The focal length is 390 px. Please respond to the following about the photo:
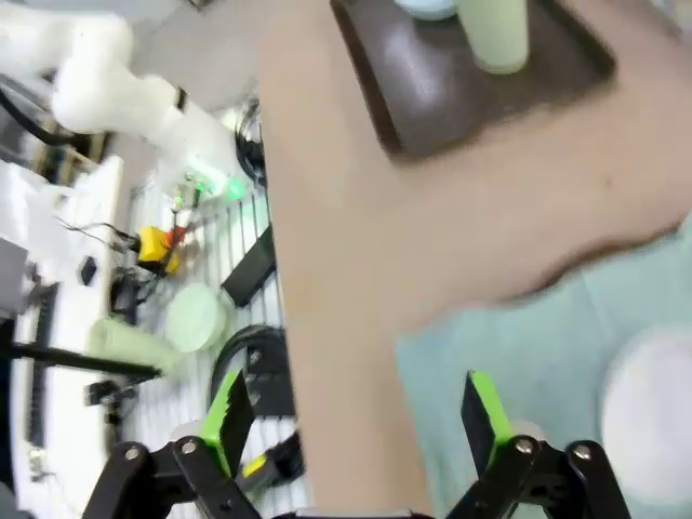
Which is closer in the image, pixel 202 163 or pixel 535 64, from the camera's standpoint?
pixel 535 64

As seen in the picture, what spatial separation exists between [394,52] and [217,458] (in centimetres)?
49.9

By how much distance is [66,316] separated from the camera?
77.3 centimetres

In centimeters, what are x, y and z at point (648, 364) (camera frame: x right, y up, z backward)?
(21.2, -6.9, -21.7)

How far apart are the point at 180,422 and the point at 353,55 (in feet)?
2.130

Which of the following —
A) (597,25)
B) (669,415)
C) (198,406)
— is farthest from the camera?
(198,406)

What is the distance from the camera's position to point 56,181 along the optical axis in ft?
7.534

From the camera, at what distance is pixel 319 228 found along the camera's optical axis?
42.8cm

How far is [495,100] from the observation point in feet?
1.226

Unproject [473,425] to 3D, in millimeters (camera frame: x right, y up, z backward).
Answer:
(39, -51, -116)

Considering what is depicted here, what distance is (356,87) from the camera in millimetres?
470

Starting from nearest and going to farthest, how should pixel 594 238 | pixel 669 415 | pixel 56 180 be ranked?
pixel 669 415
pixel 594 238
pixel 56 180

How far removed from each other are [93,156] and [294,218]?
3.067m

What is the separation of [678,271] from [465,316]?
191mm

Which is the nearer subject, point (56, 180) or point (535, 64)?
point (535, 64)

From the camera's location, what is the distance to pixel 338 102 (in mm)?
475

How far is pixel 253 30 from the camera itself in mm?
2251

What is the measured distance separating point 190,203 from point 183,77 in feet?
7.846

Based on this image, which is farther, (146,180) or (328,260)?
(146,180)

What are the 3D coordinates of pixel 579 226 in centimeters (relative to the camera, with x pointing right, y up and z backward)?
(20.3, 3.7, -30.8)

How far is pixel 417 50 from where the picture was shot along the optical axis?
43.9 centimetres

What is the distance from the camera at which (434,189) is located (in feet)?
1.249

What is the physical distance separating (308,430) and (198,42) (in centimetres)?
318.5
